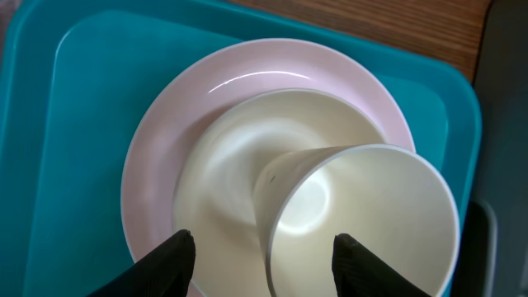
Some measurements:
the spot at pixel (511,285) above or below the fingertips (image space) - below
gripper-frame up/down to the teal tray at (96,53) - 5.4 centimeters up
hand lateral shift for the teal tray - 9.8 centimeters to the left
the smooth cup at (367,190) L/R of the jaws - right
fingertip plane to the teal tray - 9.3 centimeters
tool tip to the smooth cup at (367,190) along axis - 5.1 centimeters
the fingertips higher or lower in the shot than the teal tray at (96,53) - lower
